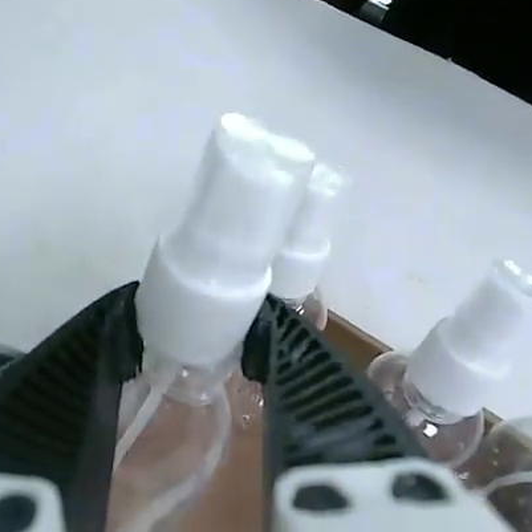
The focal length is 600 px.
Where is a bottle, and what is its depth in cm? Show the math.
Location: (204, 285)
Edges: (137, 311), (241, 342)
Apparent size = sqrt((241 - 137)^2 + (342 - 311)^2) = 109 px
Actual size: about 2.3 cm
Distance from the camera = focal length * actual size / apparent size = 600 * 2.3 / 109 = 12.7 cm
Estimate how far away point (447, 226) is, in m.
0.36
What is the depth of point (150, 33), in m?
0.44
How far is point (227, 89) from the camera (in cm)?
41.2
